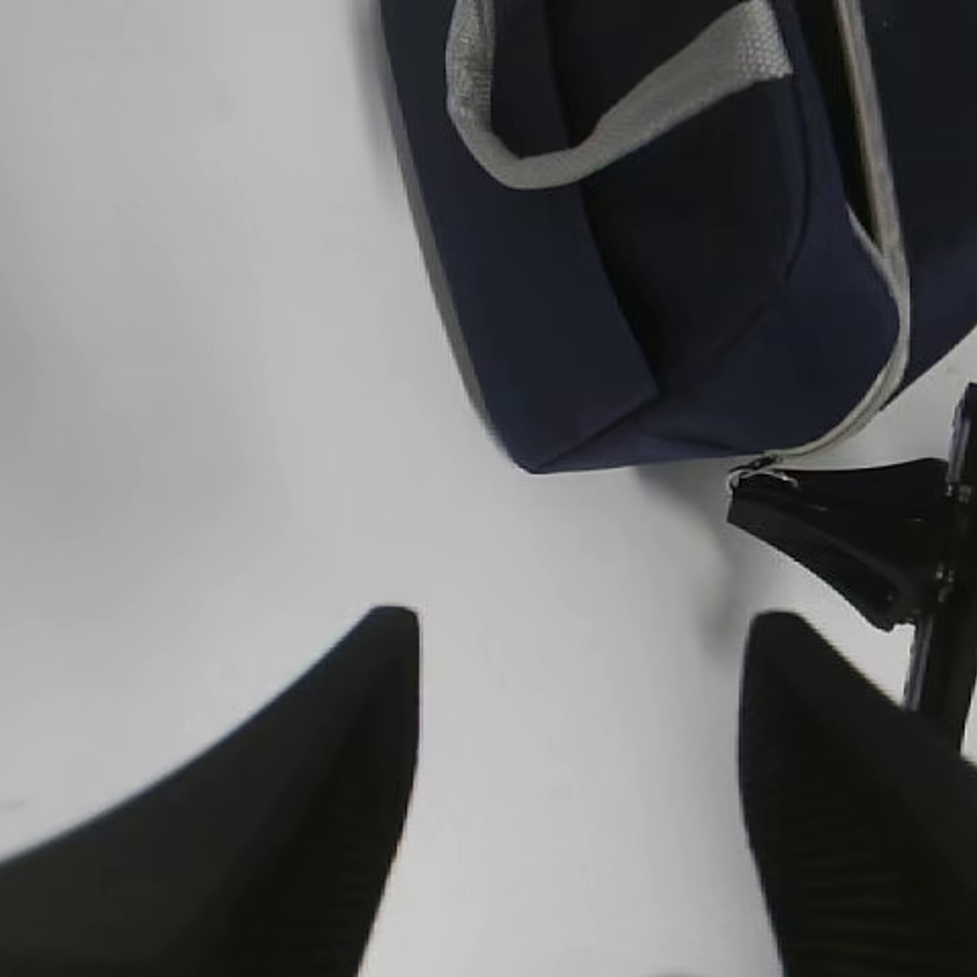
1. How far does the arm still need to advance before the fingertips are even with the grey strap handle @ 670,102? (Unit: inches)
7.1in or so.
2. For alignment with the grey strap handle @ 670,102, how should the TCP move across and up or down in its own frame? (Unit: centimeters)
Shift 2.2cm to the right and 6.4cm up.
